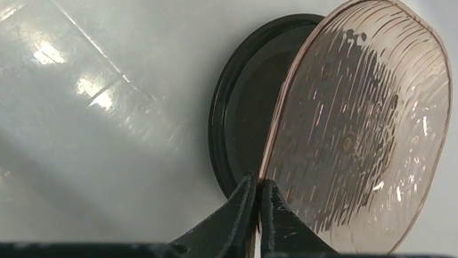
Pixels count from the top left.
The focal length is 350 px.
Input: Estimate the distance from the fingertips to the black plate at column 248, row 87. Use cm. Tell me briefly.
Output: Something like 8.5 cm.
